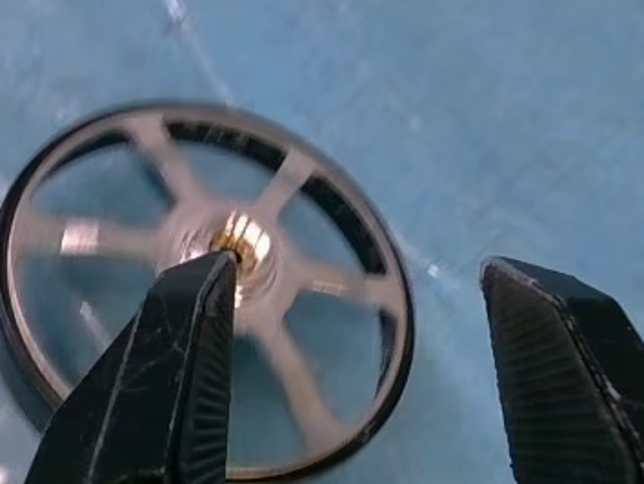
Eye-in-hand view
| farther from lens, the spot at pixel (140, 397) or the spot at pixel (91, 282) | the spot at pixel (91, 282) |
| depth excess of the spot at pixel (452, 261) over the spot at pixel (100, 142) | 31 millimetres |
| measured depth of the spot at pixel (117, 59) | 173 millimetres |
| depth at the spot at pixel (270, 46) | 188 millimetres |
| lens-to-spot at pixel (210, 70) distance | 180 millimetres |
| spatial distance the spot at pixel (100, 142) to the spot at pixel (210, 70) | 43 millimetres |
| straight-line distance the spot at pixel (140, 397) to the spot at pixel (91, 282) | 79 millimetres |
